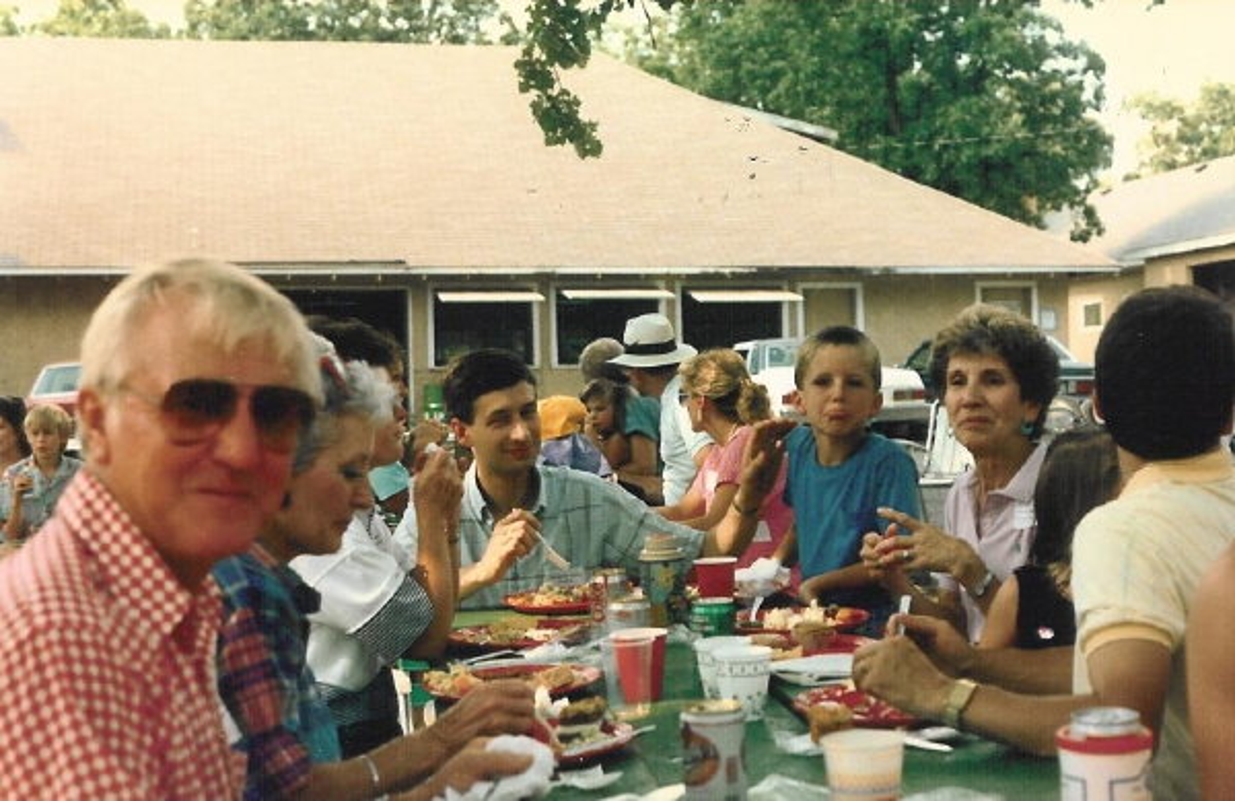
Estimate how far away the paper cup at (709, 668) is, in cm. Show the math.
Edges: (713, 636), (713, 698)
Actual size ≈ 14.7 cm
Size in pixels = 698 - 636 = 62 px
Focal length ≈ 1460 px
Depth = focal length · actual size / size in pixels = 1460 · 14.7 / 62 = 346.2 cm
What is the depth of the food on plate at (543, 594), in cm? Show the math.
Edges: (507, 598), (589, 593)
Actual size ≈ 28.9 cm
Size in pixels = √((589 - 507)² + (598 - 593)²) = 82 px
Depth = focal length · actual size / size in pixels = 1460 · 28.9 / 82 = 514.6 cm
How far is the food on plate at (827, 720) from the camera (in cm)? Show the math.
Edges: (807, 722), (852, 722)
Actual size ≈ 9.1 cm
Size in pixels = 852 - 807 = 45 px
Depth = focal length · actual size / size in pixels = 1460 · 9.1 / 45 = 295.2 cm
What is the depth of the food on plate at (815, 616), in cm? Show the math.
Edges: (748, 621), (868, 614)
Actual size ≈ 36.0 cm
Size in pixels = √((868 - 748)² + (621 - 614)²) = 120 px
Depth = focal length · actual size / size in pixels = 1460 · 36.0 / 120 = 438.0 cm
